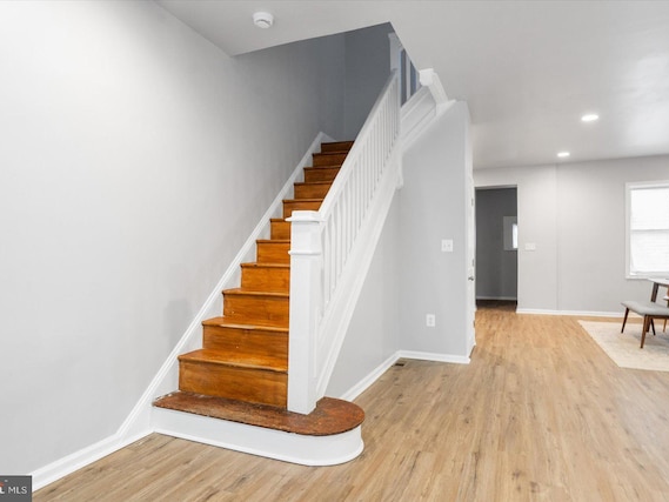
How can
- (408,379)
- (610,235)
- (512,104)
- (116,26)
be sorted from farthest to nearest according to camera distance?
(610,235) > (512,104) > (408,379) > (116,26)

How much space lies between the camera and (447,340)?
4.11m

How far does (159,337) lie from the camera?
251cm

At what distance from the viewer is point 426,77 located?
350cm

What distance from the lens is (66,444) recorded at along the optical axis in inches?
77.0

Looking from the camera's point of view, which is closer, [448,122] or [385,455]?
[385,455]

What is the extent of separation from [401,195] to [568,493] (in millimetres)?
2926

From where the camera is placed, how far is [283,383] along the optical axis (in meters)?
2.36

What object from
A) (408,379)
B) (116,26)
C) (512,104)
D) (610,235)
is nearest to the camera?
(116,26)

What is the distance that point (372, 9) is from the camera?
8.35 ft

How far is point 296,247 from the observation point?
2286 millimetres

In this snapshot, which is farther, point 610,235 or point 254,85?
point 610,235

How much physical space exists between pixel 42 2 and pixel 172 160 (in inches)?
37.6

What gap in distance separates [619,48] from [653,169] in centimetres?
441

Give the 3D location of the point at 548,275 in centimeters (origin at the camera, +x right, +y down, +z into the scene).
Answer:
(344, 40, 699)

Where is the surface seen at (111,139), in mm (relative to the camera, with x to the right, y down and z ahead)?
(-1151, -575, 2196)

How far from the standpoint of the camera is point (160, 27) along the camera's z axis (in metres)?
2.55

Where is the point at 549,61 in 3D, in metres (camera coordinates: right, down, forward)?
(1.63, -1.43, 3.29)

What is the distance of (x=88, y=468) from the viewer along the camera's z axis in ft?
6.53

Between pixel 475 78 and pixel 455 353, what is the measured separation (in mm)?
2442

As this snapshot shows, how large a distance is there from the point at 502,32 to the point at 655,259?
547 cm

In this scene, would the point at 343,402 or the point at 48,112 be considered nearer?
the point at 48,112

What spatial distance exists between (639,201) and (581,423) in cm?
541
